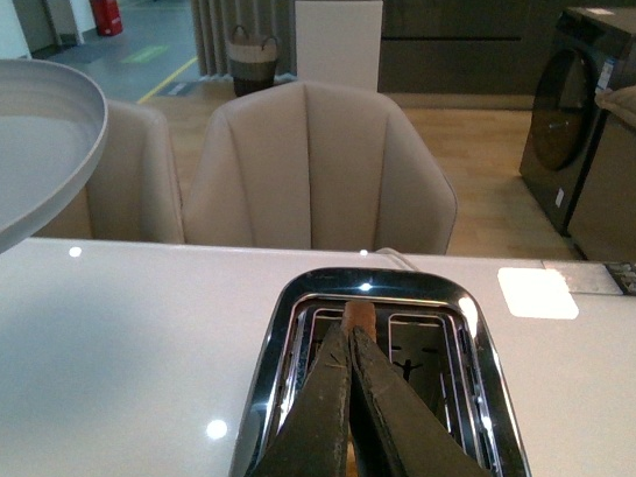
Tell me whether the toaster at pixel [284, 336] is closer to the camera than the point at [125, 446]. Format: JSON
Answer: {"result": true}
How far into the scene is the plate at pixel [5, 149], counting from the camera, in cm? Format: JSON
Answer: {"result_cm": 30.2}
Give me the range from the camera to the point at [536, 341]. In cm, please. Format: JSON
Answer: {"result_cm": 57.3}
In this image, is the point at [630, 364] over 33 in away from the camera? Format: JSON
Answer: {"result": false}
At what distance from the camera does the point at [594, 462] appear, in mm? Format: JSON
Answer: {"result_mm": 446}
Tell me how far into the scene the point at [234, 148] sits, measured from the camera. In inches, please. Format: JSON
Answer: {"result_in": 32.5}
